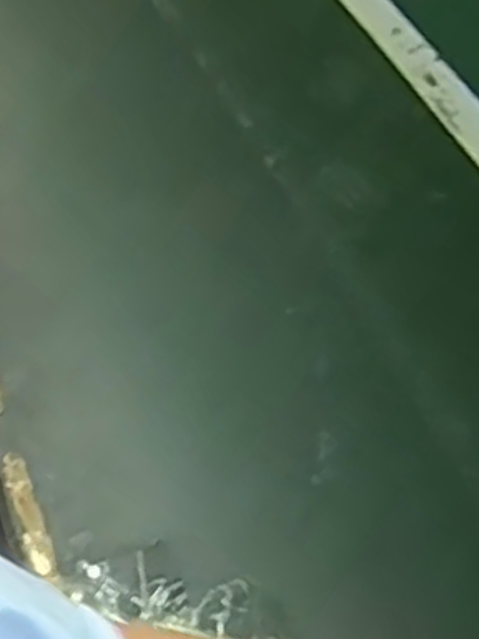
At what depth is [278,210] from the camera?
0.664 metres

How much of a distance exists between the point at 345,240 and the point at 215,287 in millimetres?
98

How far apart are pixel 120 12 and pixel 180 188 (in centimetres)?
23.4

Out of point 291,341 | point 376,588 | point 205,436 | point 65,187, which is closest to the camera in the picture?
point 376,588

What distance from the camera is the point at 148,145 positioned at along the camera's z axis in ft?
2.329

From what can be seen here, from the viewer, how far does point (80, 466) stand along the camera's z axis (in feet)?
1.686

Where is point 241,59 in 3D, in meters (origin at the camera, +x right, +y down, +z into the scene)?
(0.001, -0.207, 0.780)

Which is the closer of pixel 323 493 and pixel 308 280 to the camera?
pixel 323 493

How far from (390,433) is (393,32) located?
40.4cm

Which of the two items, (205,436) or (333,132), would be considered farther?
(333,132)

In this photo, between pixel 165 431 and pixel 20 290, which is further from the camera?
pixel 20 290

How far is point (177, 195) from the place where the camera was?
2.201ft

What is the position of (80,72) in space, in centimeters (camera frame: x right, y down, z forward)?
(-12.7, -19.6, 77.1)

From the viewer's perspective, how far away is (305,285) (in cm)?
61.6

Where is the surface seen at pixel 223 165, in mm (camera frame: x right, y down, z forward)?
(-12, -110, 693)

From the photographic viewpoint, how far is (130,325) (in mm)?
584

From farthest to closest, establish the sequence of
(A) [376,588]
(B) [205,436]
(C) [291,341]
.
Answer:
(C) [291,341], (B) [205,436], (A) [376,588]

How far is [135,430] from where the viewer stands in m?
0.530

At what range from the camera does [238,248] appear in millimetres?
636

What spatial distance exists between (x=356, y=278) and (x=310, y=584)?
0.728 feet

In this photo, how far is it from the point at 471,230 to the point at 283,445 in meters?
0.224

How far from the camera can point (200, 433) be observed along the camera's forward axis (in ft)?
1.748

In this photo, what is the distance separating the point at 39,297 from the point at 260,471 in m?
0.189
